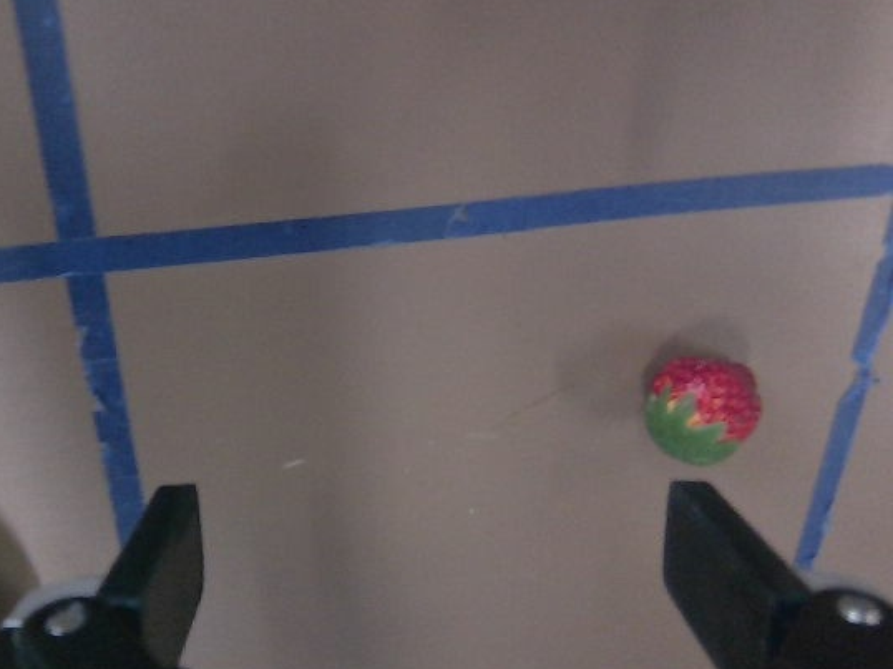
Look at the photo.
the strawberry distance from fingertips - 10.3 cm
